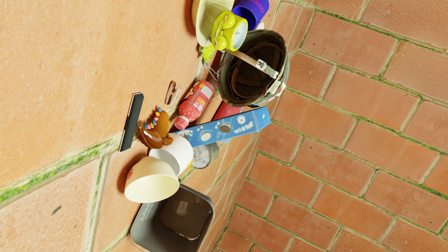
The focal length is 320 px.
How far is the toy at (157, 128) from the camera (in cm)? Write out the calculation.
Edge pixels: (158, 107), (158, 148)
Actual span ~ 8.8 cm
Span in the image = 148 - 107 = 41 px
Distance from the camera = focal length * actual span / span in the image = 320 * 8.8 / 41 = 68.7 cm
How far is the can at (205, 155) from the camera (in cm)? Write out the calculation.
Edge pixels: (193, 154), (218, 154)
Actual span ~ 8.2 cm
Span in the image = 218 - 193 = 25 px
Distance from the camera = focal length * actual span / span in the image = 320 * 8.2 / 25 = 105.0 cm
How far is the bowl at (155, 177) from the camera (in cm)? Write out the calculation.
Edge pixels: (125, 184), (179, 184)
Actual span ~ 12.3 cm
Span in the image = 179 - 125 = 54 px
Distance from the camera = focal length * actual span / span in the image = 320 * 12.3 / 54 = 72.9 cm
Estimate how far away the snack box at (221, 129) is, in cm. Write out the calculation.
Edge pixels: (171, 133), (266, 106)
Actual span ~ 27.0 cm
Span in the image = sqrt((266 - 171)**2 + (133 - 106)**2) = 99 px
Distance from the camera = focal length * actual span / span in the image = 320 * 27.0 / 99 = 87.3 cm
